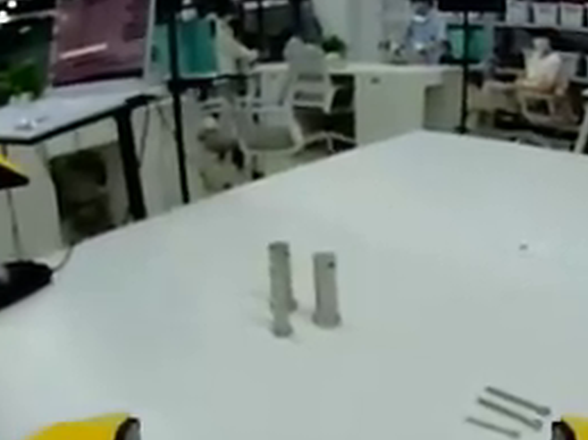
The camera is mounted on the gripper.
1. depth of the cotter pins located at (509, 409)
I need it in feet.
1.0
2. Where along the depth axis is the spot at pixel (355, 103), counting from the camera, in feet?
12.4
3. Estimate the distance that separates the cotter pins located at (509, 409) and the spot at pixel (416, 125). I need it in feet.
12.0
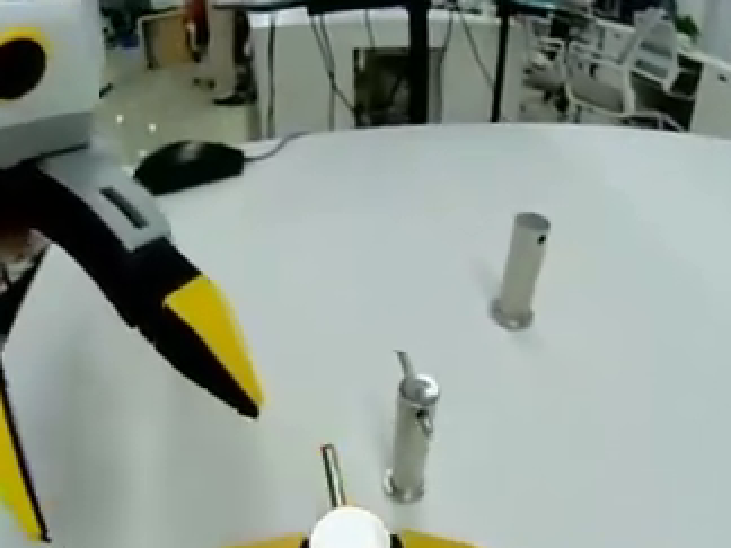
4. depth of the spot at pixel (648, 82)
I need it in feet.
9.8
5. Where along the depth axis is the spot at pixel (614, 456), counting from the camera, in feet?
0.6
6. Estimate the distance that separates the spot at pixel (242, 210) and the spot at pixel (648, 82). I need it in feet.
12.3
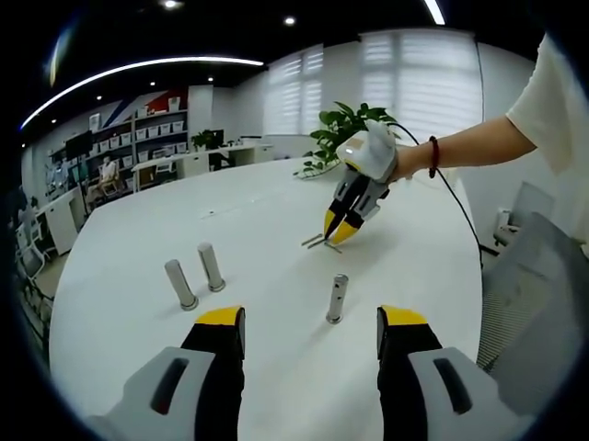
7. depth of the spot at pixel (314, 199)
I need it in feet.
1.8
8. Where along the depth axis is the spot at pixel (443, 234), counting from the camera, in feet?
1.3
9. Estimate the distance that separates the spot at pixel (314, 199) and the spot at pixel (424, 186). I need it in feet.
2.2
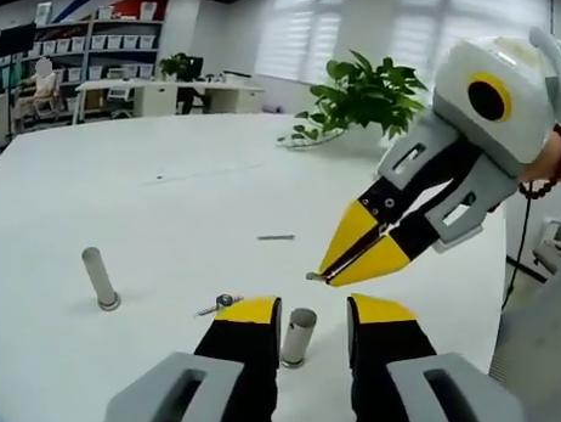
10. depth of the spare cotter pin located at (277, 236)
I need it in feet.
1.2
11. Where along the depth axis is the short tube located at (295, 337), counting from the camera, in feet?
0.6
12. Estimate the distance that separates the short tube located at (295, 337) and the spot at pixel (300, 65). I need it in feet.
11.8
